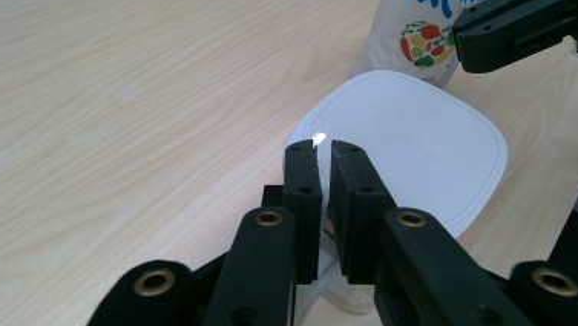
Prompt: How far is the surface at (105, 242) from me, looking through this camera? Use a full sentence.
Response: The camera is separated from the surface at (105, 242) by 8.7 in.

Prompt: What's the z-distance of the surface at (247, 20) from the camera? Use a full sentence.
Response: The range from the camera to the surface at (247, 20) is 15.1 in.

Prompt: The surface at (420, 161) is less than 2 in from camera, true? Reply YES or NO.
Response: NO

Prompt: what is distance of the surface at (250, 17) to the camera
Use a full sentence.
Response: Measured from the camera, the surface at (250, 17) is 15.3 in away.

